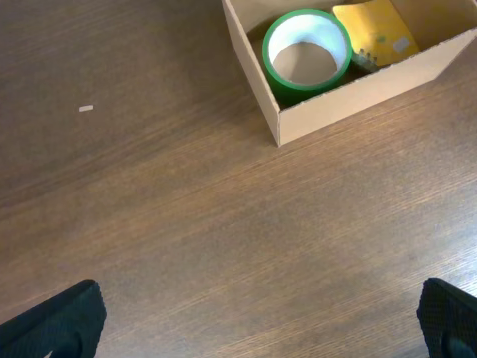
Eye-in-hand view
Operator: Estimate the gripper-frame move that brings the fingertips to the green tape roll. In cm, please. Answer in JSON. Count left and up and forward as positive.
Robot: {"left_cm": -5, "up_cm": 7, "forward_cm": 32}
